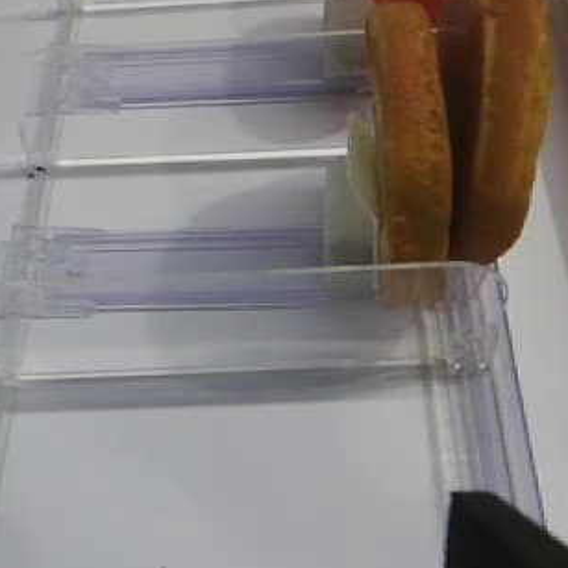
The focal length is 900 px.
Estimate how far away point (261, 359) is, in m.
0.328
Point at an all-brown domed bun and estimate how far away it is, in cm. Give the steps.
Pixel: (496, 26)
Opposite edges: (448, 111), (548, 111)
Size in pixels = 548 - 448 = 100 px
True size ~ 3.0 cm
Distance from the camera = focal length * true size / size in pixels = 900 * 3.0 / 100 = 27.0 cm
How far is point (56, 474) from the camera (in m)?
0.309
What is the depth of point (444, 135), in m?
0.259
